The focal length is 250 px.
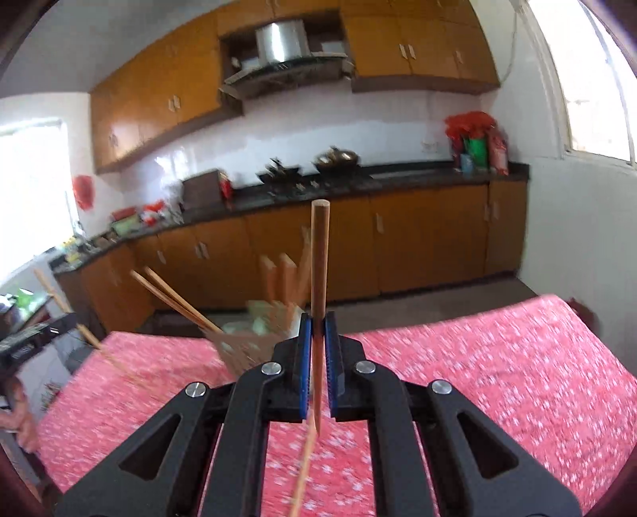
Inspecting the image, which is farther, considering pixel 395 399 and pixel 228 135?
pixel 228 135

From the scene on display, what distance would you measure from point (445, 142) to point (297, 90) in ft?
4.20

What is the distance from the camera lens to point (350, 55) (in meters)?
1.24

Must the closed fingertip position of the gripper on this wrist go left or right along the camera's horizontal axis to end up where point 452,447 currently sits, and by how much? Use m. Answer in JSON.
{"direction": "right", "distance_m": 0.033}

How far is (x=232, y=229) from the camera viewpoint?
59.24 inches

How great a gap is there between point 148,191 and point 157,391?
242.9 centimetres

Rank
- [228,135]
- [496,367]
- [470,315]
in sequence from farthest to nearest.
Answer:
[228,135], [470,315], [496,367]

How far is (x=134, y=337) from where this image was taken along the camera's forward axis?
51.7cm

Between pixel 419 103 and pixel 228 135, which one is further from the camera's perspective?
pixel 228 135

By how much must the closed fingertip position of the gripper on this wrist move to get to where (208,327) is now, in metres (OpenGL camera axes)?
(-0.150, -0.057, -0.171)

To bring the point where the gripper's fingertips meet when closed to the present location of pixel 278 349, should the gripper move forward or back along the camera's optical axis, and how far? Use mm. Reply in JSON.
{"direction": "back", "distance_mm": 37}

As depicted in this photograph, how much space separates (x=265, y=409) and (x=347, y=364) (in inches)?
1.36

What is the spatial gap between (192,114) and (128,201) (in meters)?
1.46

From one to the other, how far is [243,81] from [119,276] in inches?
67.81

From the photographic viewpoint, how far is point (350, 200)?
54.39 inches

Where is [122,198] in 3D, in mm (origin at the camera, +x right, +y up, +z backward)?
(-2202, 679, -2055)

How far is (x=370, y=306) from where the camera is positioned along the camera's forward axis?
5.326 feet

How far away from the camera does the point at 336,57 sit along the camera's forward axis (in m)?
1.15

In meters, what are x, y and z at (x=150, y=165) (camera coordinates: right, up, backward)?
(-1.711, 0.948, -1.948)

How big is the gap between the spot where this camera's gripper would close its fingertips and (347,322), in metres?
1.44

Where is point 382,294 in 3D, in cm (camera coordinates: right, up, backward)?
(43.4, -24.0, -161.2)

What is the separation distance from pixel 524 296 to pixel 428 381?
159.7 cm

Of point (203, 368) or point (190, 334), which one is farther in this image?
point (190, 334)

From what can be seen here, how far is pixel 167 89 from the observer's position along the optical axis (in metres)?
1.31

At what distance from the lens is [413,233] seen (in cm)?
142.4

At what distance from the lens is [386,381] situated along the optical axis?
6.9 centimetres

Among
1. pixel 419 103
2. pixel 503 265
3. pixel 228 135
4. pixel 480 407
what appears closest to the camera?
pixel 480 407
